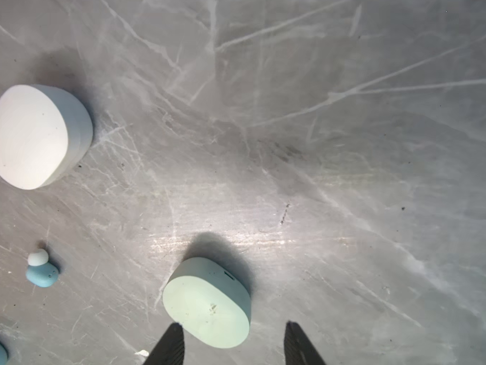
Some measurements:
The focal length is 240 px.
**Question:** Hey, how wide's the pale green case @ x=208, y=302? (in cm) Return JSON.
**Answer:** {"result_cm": 5.7}

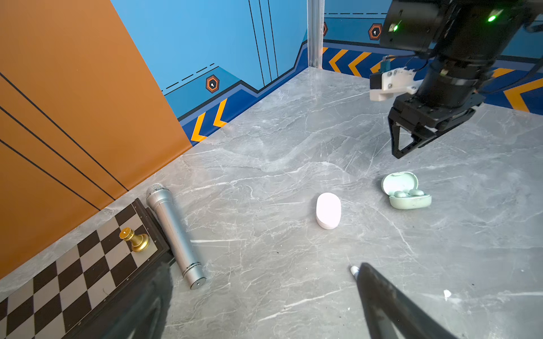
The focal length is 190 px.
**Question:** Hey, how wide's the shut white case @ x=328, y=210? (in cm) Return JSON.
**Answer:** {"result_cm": 4.2}

